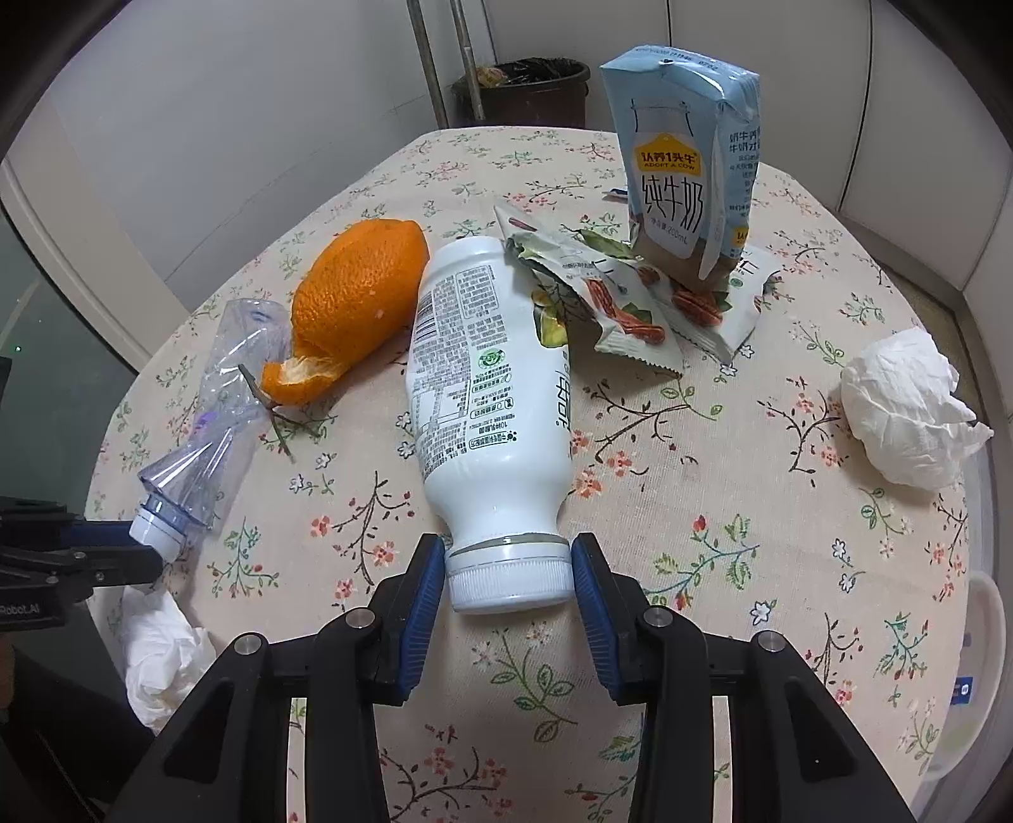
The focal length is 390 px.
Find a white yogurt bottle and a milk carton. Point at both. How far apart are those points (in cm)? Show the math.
White yogurt bottle: pixel (488, 406), depth ≈ 12.5 cm
Milk carton: pixel (691, 165), depth ≈ 10.8 cm
Difference in the image plane ≈ 12.0 cm
Depth difference = 12.5 − 10.8 = 1.7 cm
Straight-line distance = √(difference in the image plane² + depth difference²) = √(12.0² + 1.7²) = 12.1 cm
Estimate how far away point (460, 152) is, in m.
0.316
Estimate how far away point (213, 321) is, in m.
0.272
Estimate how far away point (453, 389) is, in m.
0.136
